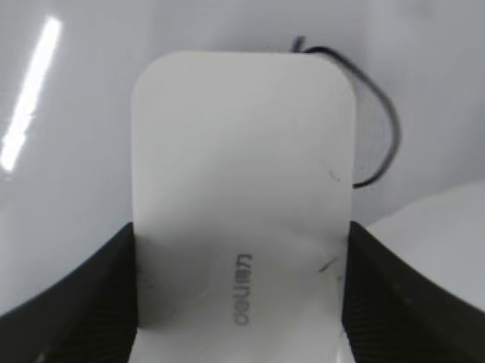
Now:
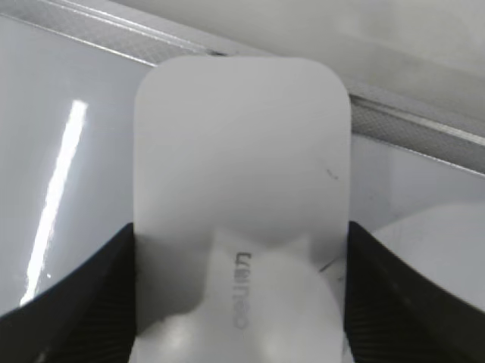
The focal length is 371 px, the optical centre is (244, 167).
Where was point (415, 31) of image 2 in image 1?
out of view
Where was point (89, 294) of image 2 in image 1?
on the gripper
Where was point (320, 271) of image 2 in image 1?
moved
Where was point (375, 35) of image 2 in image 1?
out of view
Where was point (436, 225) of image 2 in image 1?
out of view
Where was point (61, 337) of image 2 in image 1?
on the gripper
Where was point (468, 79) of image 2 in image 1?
out of view
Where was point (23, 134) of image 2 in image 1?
out of view
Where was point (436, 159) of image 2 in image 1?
out of view
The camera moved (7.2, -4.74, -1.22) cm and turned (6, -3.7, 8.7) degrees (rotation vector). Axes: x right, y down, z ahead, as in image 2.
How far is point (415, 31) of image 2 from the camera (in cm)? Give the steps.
In image 1: out of view, so can't triangulate
Depth by eye: about 11.4 cm
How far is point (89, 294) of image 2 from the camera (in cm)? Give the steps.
In image 1: it moves with the camera, so can't triangulate
Depth by eye: about 7.7 cm
